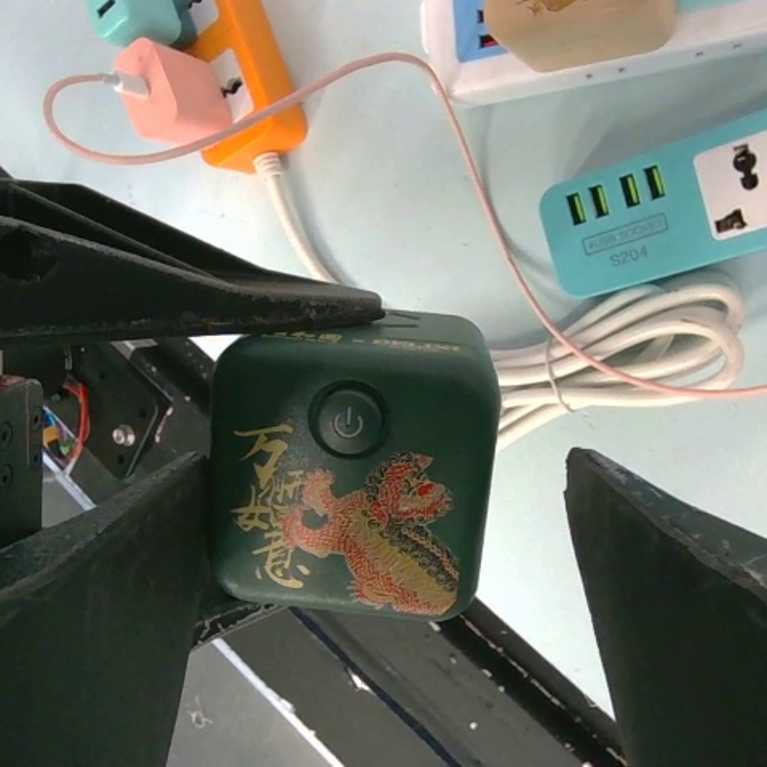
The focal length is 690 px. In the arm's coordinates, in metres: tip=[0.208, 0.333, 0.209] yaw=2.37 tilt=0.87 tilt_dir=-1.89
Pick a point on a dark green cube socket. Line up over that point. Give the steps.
Dark green cube socket: pixel (353, 478)
Where the gripper would land: (389, 465)
Error right in the image ≈ 0.001 m
Error up in the image ≈ 0.001 m
Image right, in the arm's axes = (cos(yaw), sin(yaw)) = (cos(2.37), sin(2.37)) = (-0.717, 0.697)
Image up, in the arm's axes = (-sin(yaw), cos(yaw)) = (-0.697, -0.717)
Move = error right × image right + error up × image up = 0.001 × (-0.717, 0.697) + 0.001 × (-0.697, -0.717) = (-0.001, 0.000) m
Target = tip + move = (0.208, 0.333) + (-0.001, 0.000) = (0.207, 0.333) m
Distance to move = √((-0.001)² + 0.000²) = 0.001 m
Lined up before moving (within 0.02 m)? 0.001 < 0.02, so yes
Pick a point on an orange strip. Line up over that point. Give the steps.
Orange strip: pixel (245, 96)
Where the gripper would land: (389, 465)
Error right in the image ≈ -0.161 m
Error up in the image ≈ 0.135 m
Image right, in the arm's axes = (cos(yaw), sin(yaw)) = (cos(2.37), sin(2.37)) = (-0.717, 0.697)
Image up, in the arm's axes = (-sin(yaw), cos(yaw)) = (-0.697, -0.717)
Move = error right × image right + error up × image up = -0.161 × (-0.717, 0.697) + 0.135 × (-0.697, -0.717) = (0.021, -0.209) m
Target = tip + move = (0.208, 0.333) + (0.021, -0.209) = (0.229, 0.124) m
Distance to move = √(0.021² + (-0.209)²) = 0.210 m
Lined up before moving (within 0.02 m)? 0.210 ≥ 0.02, so no
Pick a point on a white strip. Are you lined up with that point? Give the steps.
White strip: pixel (460, 40)
Where the gripper would land: (389, 465)
Error right in the image ≈ -0.048 m, ignoring height (the point only appears right of the landing spot because of the viewpoint)
Error up in the image ≈ 0.144 m
Image right, in the arm's axes = (cos(yaw), sin(yaw)) = (cos(2.37), sin(2.37)) = (-0.717, 0.697)
Image up, in the arm's axes = (-sin(yaw), cos(yaw)) = (-0.697, -0.717)
Move = error right × image right + error up × image up = -0.048 × (-0.717, 0.697) + 0.144 × (-0.697, -0.717) = (-0.066, -0.137) m
Target = tip + move = (0.208, 0.333) + (-0.066, -0.137) = (0.142, 0.196) m
Distance to move = √((-0.066)² + (-0.137)²) = 0.152 m
Lined up (within 0.02 m)? 0.152 ≥ 0.02, so no
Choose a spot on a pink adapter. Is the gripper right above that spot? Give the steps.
Pink adapter: pixel (165, 88)
Where the gripper would land: (389, 465)
Error right in the image ≈ -0.173 m
Error up in the image ≈ 0.130 m
Image right, in the arm's axes = (cos(yaw), sin(yaw)) = (cos(2.37), sin(2.37)) = (-0.717, 0.697)
Image up, in the arm's axes = (-sin(yaw), cos(yaw)) = (-0.697, -0.717)
Move = error right × image right + error up × image up = -0.173 × (-0.717, 0.697) + 0.130 × (-0.697, -0.717) = (0.033, -0.214) m
Target = tip + move = (0.208, 0.333) + (0.033, -0.214) = (0.241, 0.119) m
Distance to move = √(0.033² + (-0.214)²) = 0.217 m
Lined up (within 0.02 m)? 0.217 ≥ 0.02, so no
